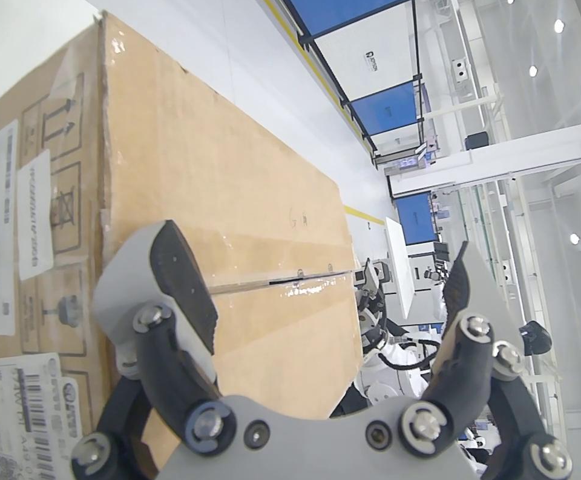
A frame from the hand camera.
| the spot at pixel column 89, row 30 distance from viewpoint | 0.1 metres |
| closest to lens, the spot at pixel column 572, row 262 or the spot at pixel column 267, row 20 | the spot at pixel column 267, row 20 |
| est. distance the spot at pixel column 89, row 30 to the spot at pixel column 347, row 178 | 3.7 metres |
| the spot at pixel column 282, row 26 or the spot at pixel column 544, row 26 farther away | the spot at pixel column 544, row 26 |
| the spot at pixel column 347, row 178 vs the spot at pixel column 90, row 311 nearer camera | the spot at pixel column 90, row 311 |
